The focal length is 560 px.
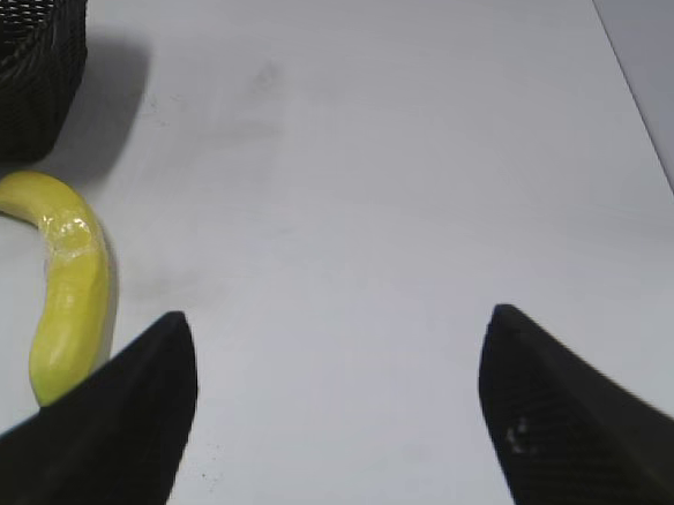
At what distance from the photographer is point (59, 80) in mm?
425

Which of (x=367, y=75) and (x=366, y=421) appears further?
(x=367, y=75)

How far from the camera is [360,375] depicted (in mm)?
348

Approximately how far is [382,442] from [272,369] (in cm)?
7.8

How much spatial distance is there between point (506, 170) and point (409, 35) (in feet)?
0.600

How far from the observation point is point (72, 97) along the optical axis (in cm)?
47.9

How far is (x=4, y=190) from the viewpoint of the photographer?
1.299 ft

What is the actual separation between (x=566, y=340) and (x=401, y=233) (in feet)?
0.427

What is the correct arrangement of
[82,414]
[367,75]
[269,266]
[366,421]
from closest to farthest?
[82,414], [366,421], [269,266], [367,75]

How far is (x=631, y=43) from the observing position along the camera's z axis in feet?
1.720

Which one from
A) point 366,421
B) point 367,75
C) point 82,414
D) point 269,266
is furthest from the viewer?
point 367,75

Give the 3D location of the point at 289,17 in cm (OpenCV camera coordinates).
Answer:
(-4.7, -22.9, 55.1)

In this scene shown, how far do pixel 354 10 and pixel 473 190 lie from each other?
0.246 metres

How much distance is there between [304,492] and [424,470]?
0.067 m

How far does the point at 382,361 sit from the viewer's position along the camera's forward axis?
0.353 m

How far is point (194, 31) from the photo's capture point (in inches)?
21.19

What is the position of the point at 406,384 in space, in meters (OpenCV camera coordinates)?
(0.042, 0.080, 0.344)

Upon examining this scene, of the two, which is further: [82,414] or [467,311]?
[467,311]

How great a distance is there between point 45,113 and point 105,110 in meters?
0.064

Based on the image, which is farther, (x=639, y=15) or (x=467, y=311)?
(x=639, y=15)

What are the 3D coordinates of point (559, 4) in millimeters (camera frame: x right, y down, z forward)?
(224, -251, 566)

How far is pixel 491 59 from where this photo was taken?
517 millimetres

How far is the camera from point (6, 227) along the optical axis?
0.408m
